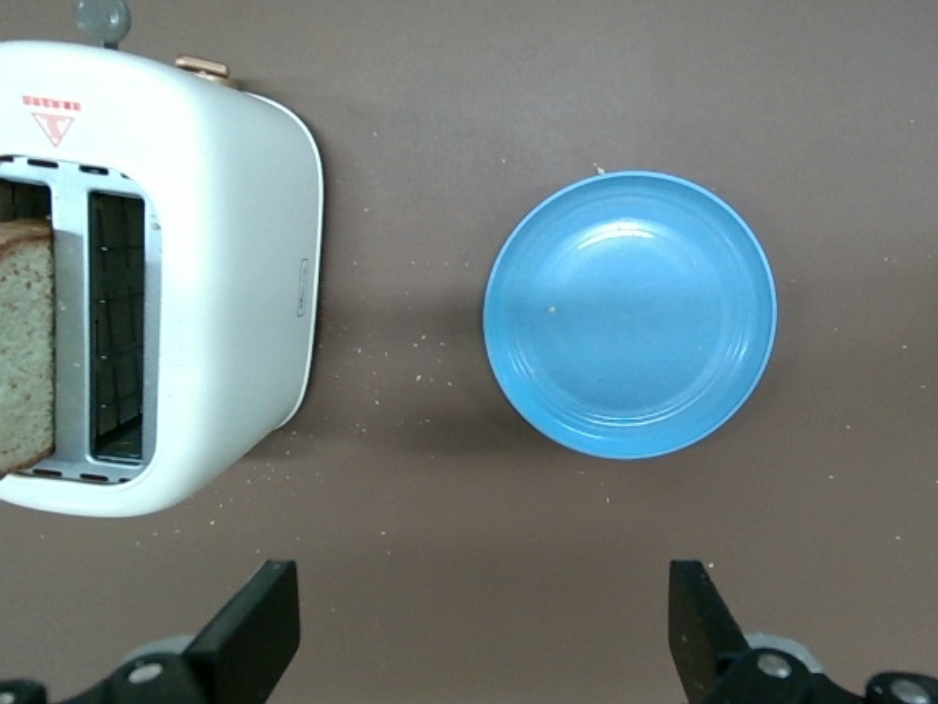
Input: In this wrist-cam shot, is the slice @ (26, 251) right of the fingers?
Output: No.
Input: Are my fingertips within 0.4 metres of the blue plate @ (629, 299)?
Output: Yes.
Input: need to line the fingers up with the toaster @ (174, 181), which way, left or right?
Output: Left.
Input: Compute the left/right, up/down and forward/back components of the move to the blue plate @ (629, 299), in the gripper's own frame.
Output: Right 0.083 metres, up 0.063 metres, forward 0.285 metres.
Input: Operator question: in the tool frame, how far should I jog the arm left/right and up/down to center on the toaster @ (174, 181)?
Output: Left 0.144 metres, up 0.120 metres.
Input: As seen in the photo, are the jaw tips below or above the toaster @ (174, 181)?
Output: Below.
